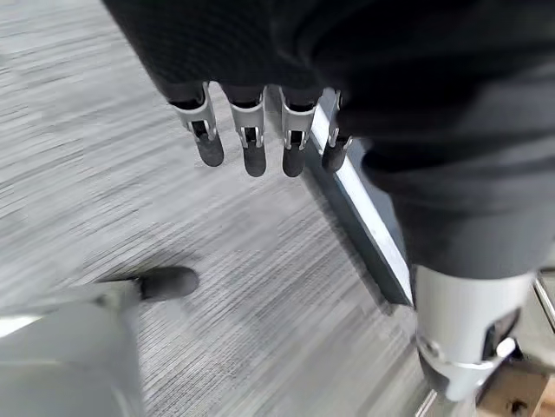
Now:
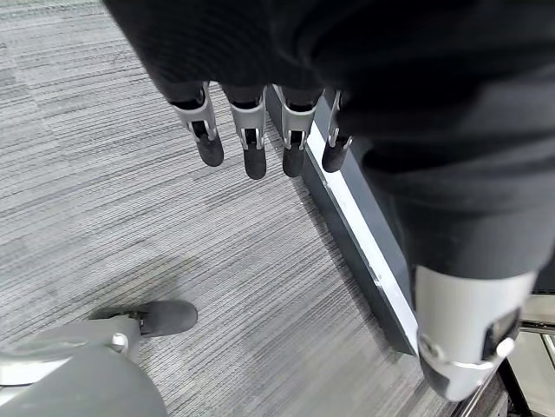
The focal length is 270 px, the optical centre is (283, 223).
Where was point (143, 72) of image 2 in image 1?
[121, 36]
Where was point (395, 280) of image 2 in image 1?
[389, 235]
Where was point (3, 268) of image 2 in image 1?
[2, 243]
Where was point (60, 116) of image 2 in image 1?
[40, 87]
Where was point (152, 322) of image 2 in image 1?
[153, 287]
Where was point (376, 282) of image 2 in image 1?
[372, 240]
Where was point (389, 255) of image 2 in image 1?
[382, 211]
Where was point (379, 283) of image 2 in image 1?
[374, 241]
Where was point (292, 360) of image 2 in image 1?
[293, 317]
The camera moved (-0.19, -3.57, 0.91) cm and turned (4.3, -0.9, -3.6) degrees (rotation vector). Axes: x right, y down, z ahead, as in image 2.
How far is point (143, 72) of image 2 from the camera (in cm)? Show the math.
In image 1: (121, 36)
Lens distortion: small
With the camera's turn undone = (121, 36) rotated by (-4.3, 0.9, 3.6) degrees = (145, 57)
Shift in y = 57 - 72 = -15 px
Pixels from centre = 57 - 223 = -166 px
Depth = (focal length * move down - pixels from centre * move ahead) / shift = (270 * (-3.57) - (-166) * 0.91) / (-15) = (-963.9 - (-151.06)) / (-15) = -812.84 / (-15) = 54.2 cm
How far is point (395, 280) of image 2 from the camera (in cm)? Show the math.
In image 1: (389, 235)
Lens distortion: small
With the camera's turn undone = (389, 235) rotated by (-4.3, 0.9, 3.6) degrees = (393, 262)
Shift in y = 262 - 280 = -18 px
Pixels from centre = 262 - 223 = 39 px
Depth = (focal length * move down - pixels from centre * move ahead) / shift = (270 * (-3.57) - 39 * 0.91) / (-18) = (-963.9 - 35.49) / (-18) = -999.39 / (-18) = 55.5 cm
